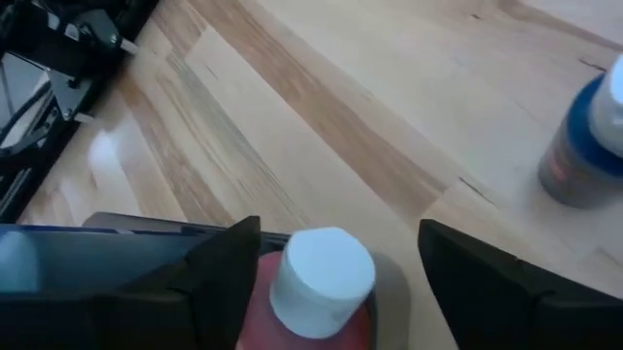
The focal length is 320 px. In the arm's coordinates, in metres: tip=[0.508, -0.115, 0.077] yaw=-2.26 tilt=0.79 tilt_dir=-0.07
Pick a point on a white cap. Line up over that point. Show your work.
White cap: at (606, 112)
Where the gripper would land: (342, 229)
Error right in the image ≈ 0.071 m
Error up in the image ≈ 0.022 m
Image right, in the arm's axes = (cos(yaw), sin(yaw)) = (cos(-2.26), sin(-2.26)) = (-0.636, -0.772)
Image up, in the arm's axes = (-sin(yaw), cos(yaw)) = (0.772, -0.636)
Move = error right × image right + error up × image up = 0.071 × (-0.636, -0.772) + 0.022 × (0.772, -0.636) = (-0.028, -0.069) m
Target = tip + move = (0.508, -0.115) + (-0.028, -0.069) = (0.480, -0.184) m
Distance to move = √((-0.028)² + (-0.069)²) = 0.074 m
Lined up before the move (within 0.02 m)? 0.074 ≥ 0.02, so no
